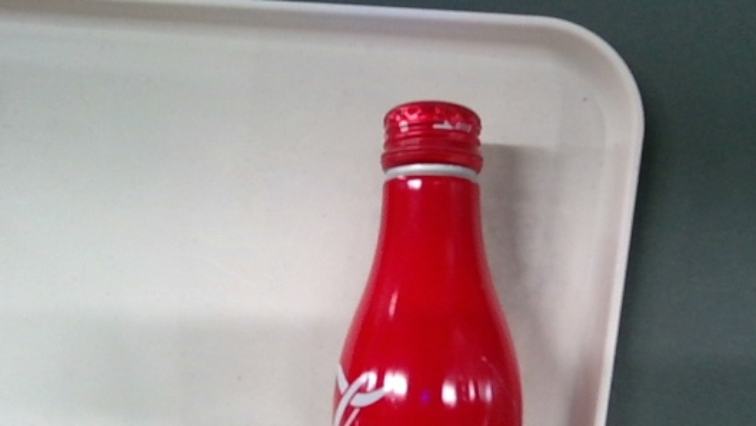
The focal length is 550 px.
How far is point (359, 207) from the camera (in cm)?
19.4
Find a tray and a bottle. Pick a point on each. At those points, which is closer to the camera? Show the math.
Tray: pixel (159, 179), depth ≈ 20.5 cm
Bottle: pixel (430, 393), depth ≈ 14.6 cm
Comparison: 14.6 < 20.5
Closer to the camera: bottle
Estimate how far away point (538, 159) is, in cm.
18.7
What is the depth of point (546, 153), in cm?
18.7
